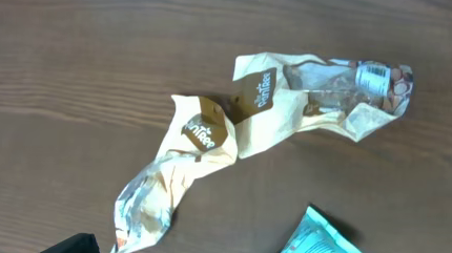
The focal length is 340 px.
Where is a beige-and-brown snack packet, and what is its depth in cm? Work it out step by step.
Pixel: (199, 148)
Edges: (138, 249), (217, 103)
Size in pixels = √((217 − 138)² + (249 − 103)²) = 166 px
Real size ≈ 18.6 cm
Depth = focal length × real size / size in pixels = 340 × 18.6 / 166 = 38.1 cm
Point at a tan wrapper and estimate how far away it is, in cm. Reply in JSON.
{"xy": [273, 110], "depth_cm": 39.0}
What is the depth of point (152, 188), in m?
0.378
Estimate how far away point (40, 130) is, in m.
0.484
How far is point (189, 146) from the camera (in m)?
0.394
